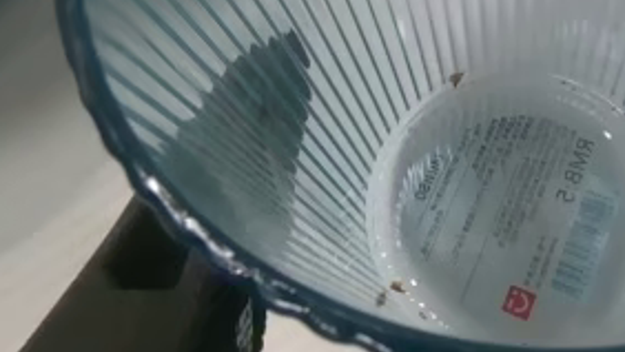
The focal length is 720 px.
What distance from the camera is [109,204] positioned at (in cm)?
19.0

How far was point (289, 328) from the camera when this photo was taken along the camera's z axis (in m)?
0.17

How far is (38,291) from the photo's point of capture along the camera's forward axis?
0.615ft

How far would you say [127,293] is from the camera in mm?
85

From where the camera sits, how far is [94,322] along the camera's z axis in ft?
0.27

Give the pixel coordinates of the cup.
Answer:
(570,34)
